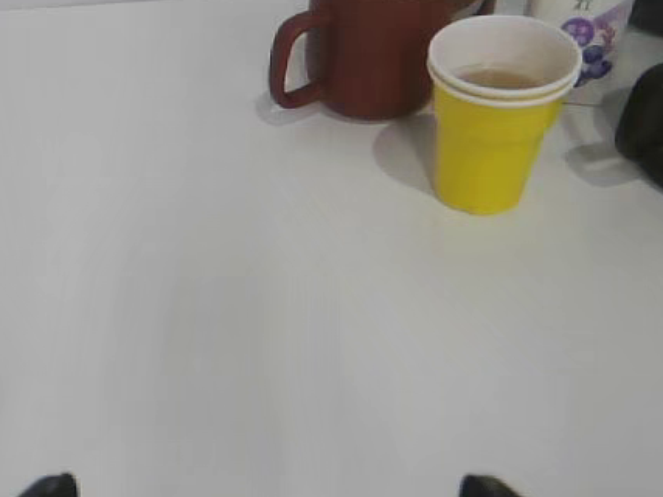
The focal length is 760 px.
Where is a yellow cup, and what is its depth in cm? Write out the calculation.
Location: (491, 129)
Opposite edges: (504, 17), (504, 210)
Apparent size = 210 − 17 = 193 px
Physical size ≈ 9.7 cm
Distance from the camera = focal length × physical size ÷ apparent size = 760 × 9.7 ÷ 193 = 38.2 cm
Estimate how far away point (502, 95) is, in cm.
35.5
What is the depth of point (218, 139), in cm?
48.1
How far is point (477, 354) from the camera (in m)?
0.354
